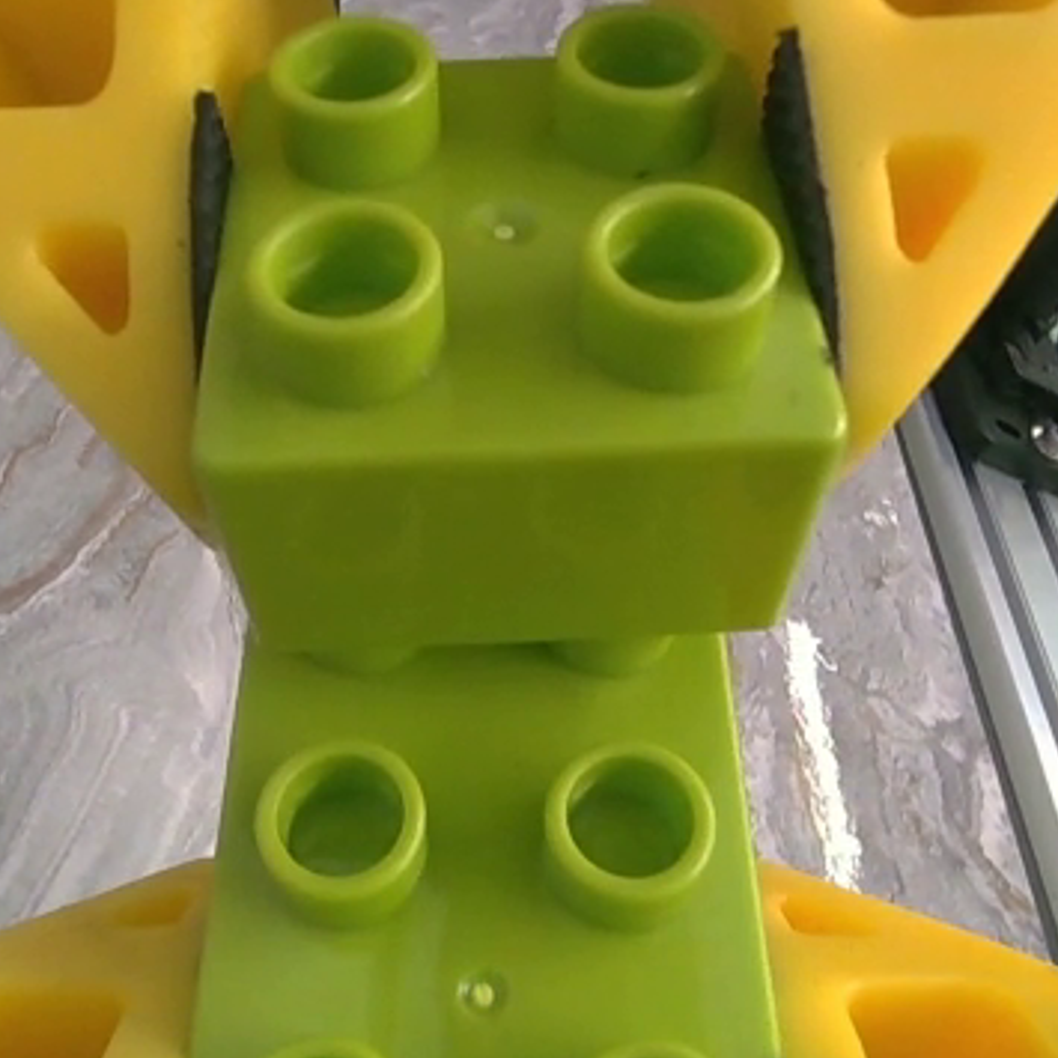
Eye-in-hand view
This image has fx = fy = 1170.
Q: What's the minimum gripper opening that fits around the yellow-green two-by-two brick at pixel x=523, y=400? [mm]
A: Just about 31 mm.
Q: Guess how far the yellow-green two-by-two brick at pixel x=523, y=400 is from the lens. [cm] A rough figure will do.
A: It's 6 cm away.
